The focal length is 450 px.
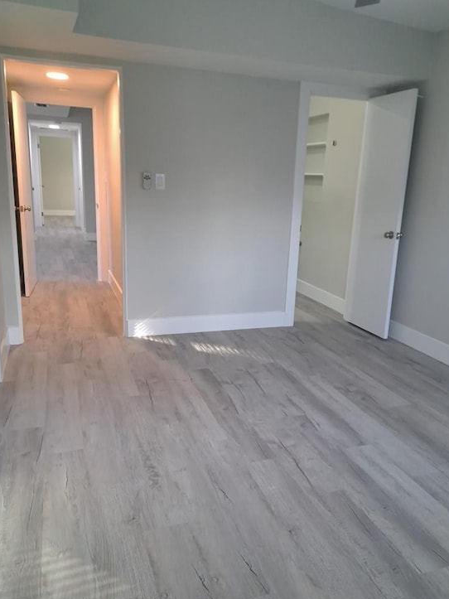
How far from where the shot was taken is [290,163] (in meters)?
4.00

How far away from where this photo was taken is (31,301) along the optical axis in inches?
194

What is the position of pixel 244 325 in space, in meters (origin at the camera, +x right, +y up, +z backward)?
(0.19, -0.24, -4.26)

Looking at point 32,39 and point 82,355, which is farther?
point 82,355

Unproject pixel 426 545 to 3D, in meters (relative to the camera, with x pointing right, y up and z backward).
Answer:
(0.79, -0.97, -1.77)

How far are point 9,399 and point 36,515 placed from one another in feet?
3.62

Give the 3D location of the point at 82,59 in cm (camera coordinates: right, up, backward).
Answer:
(-103, 174, -332)

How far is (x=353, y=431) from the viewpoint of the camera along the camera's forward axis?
8.40 ft

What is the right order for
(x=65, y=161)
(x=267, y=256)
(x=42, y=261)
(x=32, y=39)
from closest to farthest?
(x=32, y=39), (x=267, y=256), (x=42, y=261), (x=65, y=161)

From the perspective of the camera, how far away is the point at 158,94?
3551mm

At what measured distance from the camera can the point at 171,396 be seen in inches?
114

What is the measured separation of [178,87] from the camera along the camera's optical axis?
359cm

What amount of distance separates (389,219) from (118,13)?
2612 millimetres

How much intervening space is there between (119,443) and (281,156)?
109 inches

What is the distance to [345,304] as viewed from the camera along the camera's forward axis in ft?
15.7

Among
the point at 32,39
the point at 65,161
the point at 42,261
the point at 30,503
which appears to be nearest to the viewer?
the point at 30,503

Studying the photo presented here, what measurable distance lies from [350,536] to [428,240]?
271cm

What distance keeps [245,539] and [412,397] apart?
174 centimetres

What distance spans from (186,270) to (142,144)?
3.55 ft

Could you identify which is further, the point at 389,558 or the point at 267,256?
the point at 267,256

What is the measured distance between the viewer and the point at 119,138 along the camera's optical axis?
3750mm

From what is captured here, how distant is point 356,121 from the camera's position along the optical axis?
458cm

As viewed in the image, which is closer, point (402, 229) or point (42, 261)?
point (402, 229)
